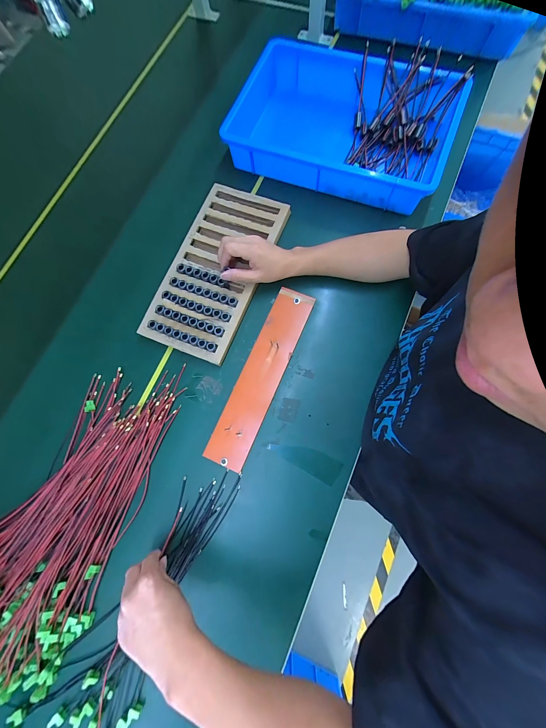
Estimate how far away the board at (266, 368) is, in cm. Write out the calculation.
Endpoints: (297, 291), (220, 465)
Real size: about 34.9 cm
Size in pixels = sqrt((297 - 220)^2 + (465 - 291)^2) = 190 px
Focal length: about 260 px
Distance from the camera = focal length * real size / size in pixels = 260 * 34.9 / 190 = 47.8 cm
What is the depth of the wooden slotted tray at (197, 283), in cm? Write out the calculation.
Endpoints: (249, 193), (178, 350)
Real size: about 33.9 cm
Size in pixels = sqrt((249 - 178)^2 + (350 - 193)^2) = 172 px
Distance from the camera = focal length * real size / size in pixels = 260 * 33.9 / 172 = 51.2 cm
